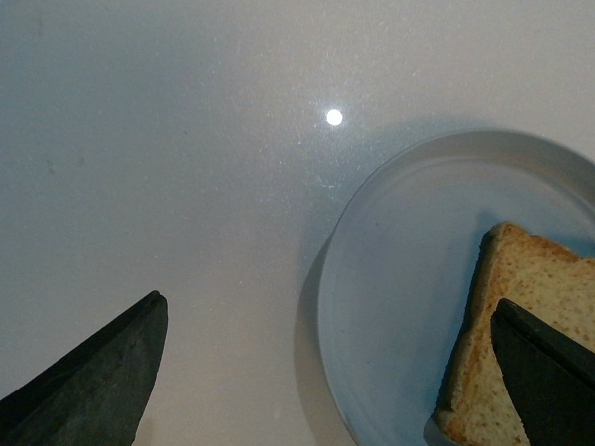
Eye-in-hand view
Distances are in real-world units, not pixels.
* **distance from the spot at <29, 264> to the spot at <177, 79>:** 0.133 m
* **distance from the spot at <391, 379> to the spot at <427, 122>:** 0.153 m
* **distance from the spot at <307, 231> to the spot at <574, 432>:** 0.160 m
